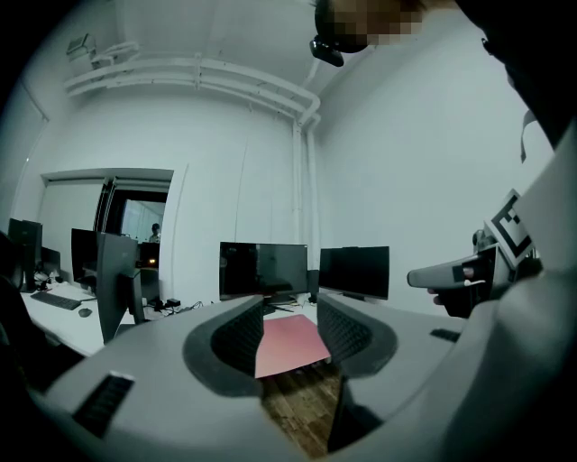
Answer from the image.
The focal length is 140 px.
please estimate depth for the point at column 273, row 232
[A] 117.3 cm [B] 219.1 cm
A
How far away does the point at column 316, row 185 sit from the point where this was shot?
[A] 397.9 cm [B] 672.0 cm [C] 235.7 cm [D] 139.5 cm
D
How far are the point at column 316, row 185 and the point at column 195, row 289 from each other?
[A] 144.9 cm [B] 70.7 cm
A
